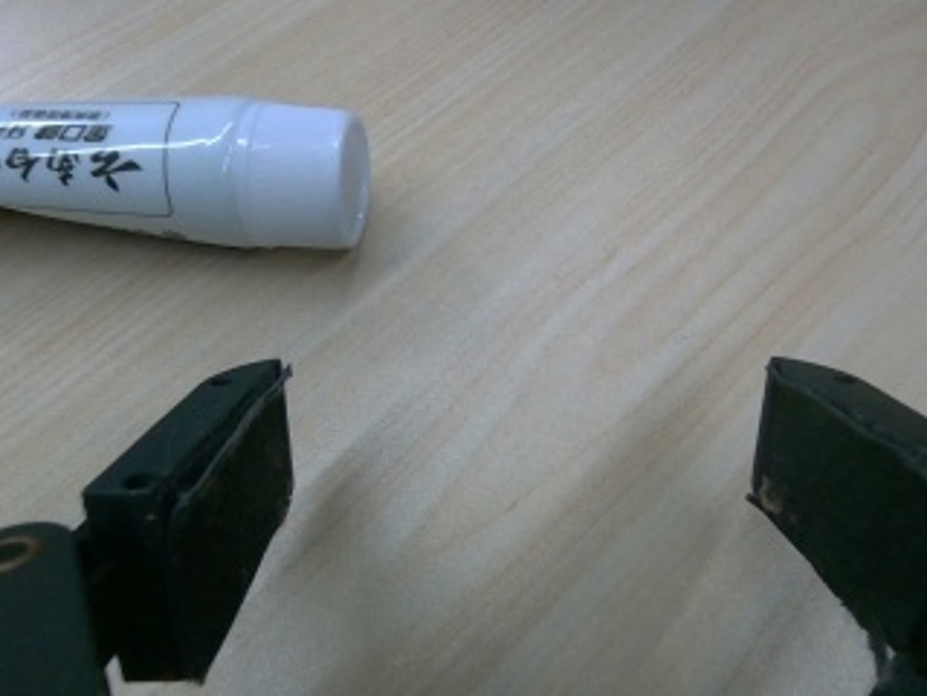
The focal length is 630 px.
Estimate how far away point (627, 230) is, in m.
0.14
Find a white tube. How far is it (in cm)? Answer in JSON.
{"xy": [215, 169], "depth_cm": 11.3}
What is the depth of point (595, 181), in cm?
14.2
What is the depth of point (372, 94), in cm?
15.5
